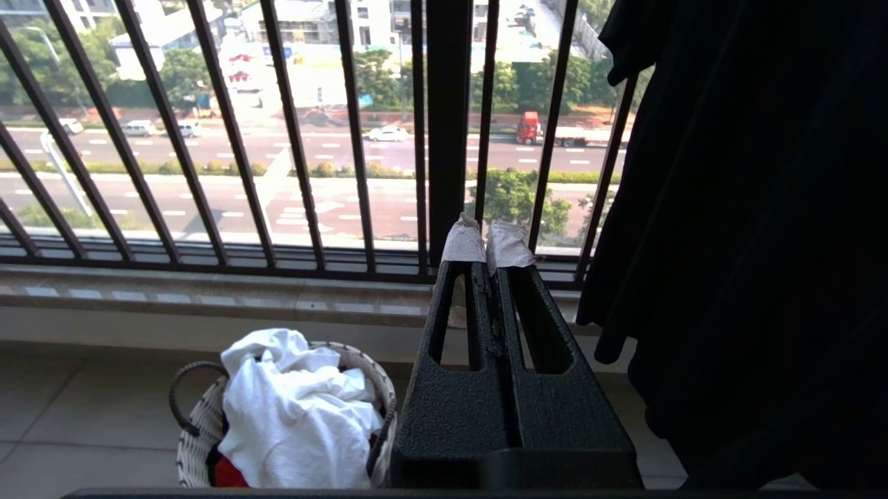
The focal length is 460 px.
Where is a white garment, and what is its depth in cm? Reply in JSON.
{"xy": [303, 418], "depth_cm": 76.2}
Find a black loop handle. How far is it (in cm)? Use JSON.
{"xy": [205, 364], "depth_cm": 86.9}
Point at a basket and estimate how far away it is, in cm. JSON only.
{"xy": [202, 435], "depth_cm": 85.1}
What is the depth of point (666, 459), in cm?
112.9
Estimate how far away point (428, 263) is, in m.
1.155
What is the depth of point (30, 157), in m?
1.033
